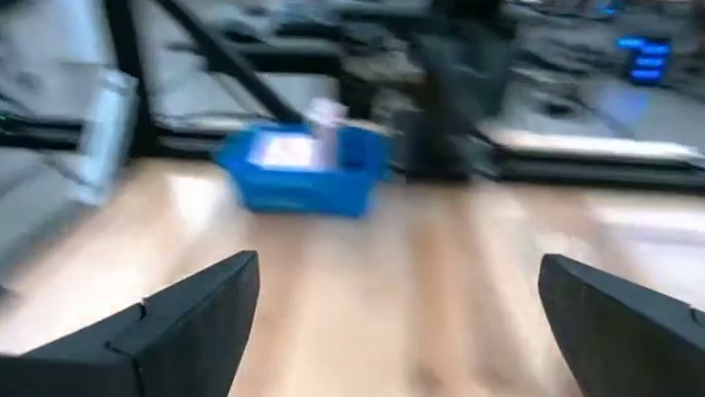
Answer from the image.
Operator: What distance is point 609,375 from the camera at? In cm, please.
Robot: 8.1 centimeters
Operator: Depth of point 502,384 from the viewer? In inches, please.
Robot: 11.0 inches
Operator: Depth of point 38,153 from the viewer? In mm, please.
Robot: 577 millimeters
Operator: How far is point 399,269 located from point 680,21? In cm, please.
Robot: 459.8 centimeters
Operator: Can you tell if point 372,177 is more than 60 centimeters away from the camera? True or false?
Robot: False
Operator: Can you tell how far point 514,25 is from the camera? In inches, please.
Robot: 12.3 inches
